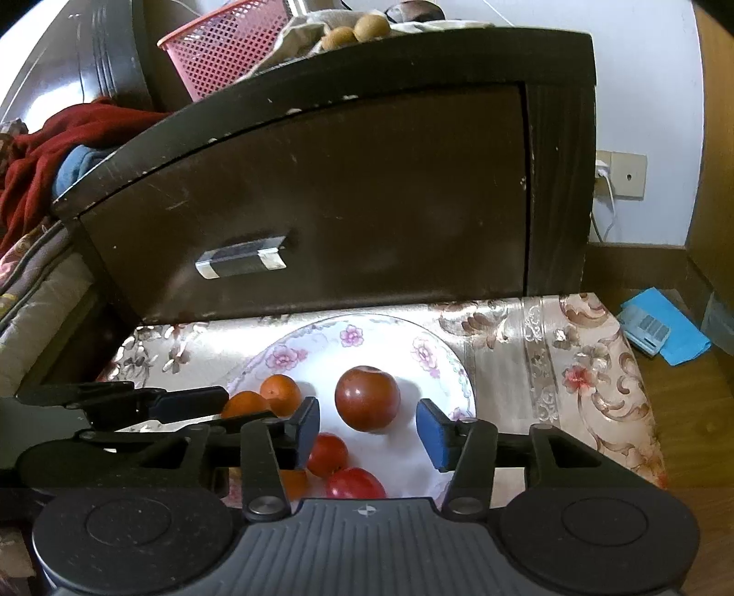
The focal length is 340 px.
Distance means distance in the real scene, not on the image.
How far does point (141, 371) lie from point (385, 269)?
31.0 centimetres

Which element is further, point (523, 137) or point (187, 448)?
point (523, 137)

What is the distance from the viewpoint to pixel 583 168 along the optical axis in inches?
6.72

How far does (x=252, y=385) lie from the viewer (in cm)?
25.2

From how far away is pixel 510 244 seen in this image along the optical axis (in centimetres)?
22.5

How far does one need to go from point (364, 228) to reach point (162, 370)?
0.276 meters

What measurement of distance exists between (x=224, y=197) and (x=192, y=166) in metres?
0.039

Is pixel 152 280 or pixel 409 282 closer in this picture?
pixel 409 282

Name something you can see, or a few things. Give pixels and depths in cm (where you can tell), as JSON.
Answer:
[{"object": "plate", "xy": [452, 361], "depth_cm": 20.8}, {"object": "basket", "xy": [220, 55], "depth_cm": 31.9}, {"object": "large round fruit", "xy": [367, 398]}, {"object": "bench", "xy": [550, 358], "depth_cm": 22.3}]

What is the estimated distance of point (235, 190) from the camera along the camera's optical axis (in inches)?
9.28

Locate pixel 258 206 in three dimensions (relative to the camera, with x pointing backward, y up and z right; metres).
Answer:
(-0.243, 0.091, -0.087)

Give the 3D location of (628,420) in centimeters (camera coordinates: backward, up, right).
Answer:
(-16.9, -6.4, 17.0)

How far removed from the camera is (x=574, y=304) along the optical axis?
237 mm

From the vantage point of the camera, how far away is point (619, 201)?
1.665ft

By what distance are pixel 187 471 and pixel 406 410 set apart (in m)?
0.172

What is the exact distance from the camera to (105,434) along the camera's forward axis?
0.107m

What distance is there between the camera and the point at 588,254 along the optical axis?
1.950 ft

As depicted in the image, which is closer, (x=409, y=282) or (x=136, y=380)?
(x=409, y=282)
